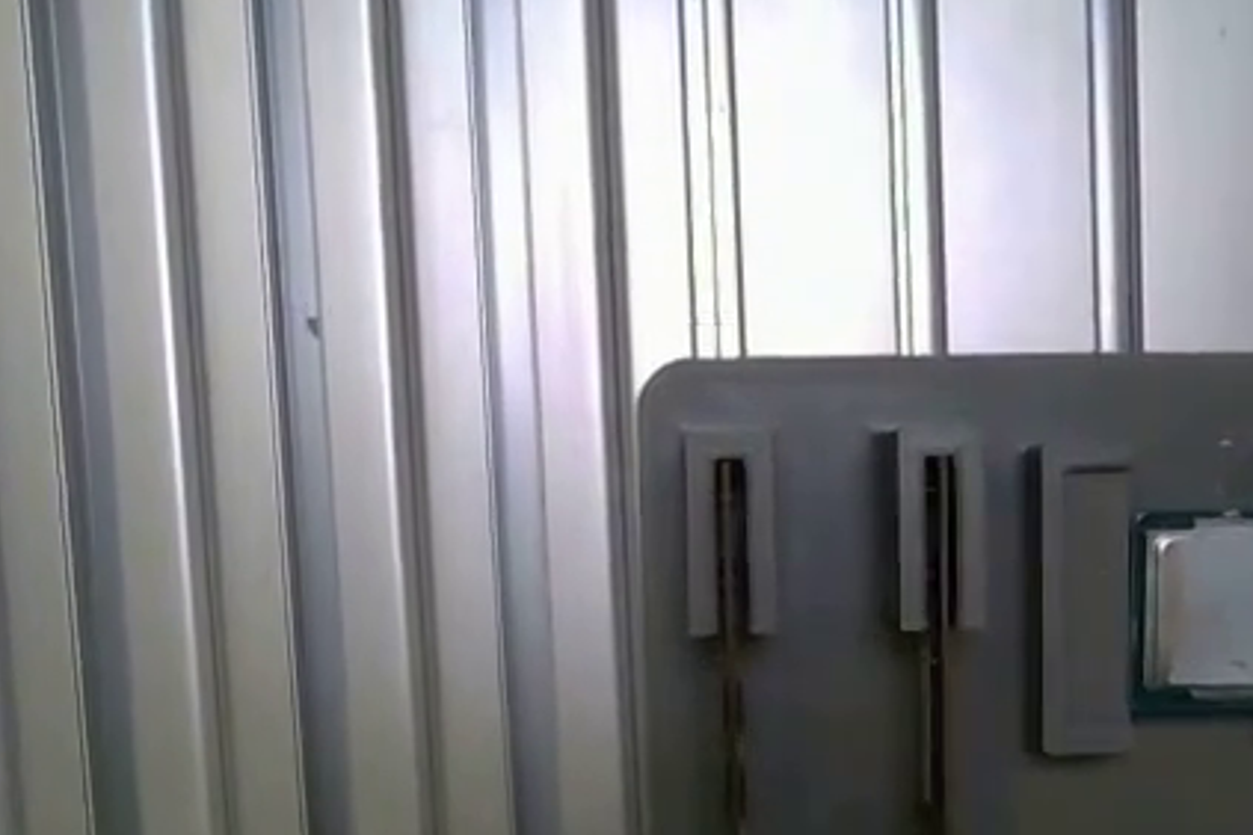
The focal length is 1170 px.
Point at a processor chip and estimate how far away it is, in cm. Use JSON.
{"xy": [1227, 578], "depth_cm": 21.3}
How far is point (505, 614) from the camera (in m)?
0.225
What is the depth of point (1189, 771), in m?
0.227
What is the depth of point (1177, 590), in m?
0.212
